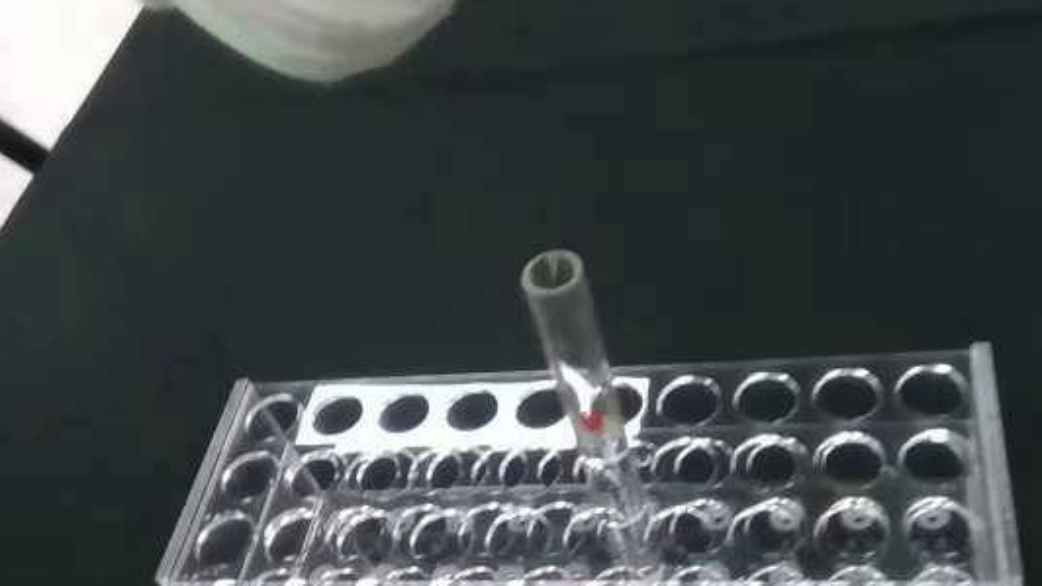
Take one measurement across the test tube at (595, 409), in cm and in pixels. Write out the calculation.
Actual size ≈ 1.4 cm
Edge pixels: (569, 418), (618, 402)
Size in the image = √((618 − 569)² + (418 − 402)²) = 52 px
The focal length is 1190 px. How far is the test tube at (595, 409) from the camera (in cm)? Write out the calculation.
Distance from the camera = focal length × actual size ÷ size in the image = 1190 × 1.4 ÷ 52 = 32.0 cm
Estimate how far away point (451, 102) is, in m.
0.621
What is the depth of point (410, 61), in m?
0.654
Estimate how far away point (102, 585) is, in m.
0.458
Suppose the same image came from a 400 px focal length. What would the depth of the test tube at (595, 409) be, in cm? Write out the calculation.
Distance from the camera = focal length × actual size ÷ size in the image = 400 × 1.4 ÷ 52 = 10.8 cm
